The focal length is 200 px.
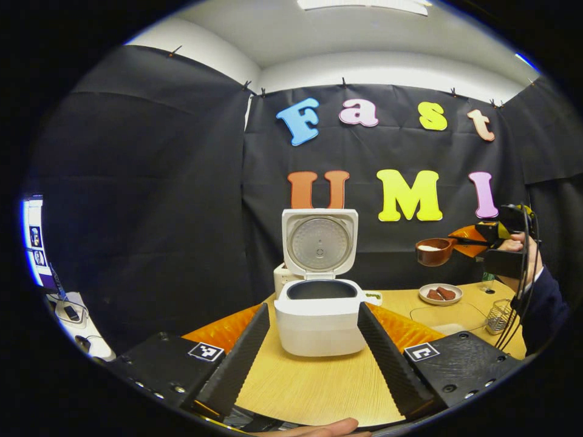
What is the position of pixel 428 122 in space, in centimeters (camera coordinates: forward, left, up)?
(82.6, -80.5, 68.2)

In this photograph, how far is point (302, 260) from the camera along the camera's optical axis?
23.78 inches

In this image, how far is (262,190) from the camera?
42.62 inches

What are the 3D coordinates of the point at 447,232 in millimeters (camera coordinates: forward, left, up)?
(791, -826, -83)

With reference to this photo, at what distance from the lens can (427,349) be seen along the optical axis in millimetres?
53

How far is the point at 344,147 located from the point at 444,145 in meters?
0.634

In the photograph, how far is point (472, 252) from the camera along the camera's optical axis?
26.1 centimetres

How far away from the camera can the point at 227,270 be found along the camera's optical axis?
949mm

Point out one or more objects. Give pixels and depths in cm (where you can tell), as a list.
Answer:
- wire chopstick holder (500, 315)
- white rice cooker (321, 328): 32.9 cm
- wooden table (321, 382)
- clear rice container (446, 315)
- wooden spoon (435, 250)

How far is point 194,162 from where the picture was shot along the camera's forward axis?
2.667 ft

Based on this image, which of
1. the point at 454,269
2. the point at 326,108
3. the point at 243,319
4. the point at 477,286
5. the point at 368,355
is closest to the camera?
the point at 243,319

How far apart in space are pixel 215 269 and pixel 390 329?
93.6 centimetres

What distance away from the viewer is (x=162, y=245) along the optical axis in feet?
2.227

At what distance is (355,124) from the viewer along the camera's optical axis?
0.972m

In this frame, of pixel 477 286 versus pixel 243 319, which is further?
pixel 477 286

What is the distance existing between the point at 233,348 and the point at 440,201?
1.132m

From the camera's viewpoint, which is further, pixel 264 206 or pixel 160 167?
pixel 264 206

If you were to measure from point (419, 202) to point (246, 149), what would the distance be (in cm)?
107.0
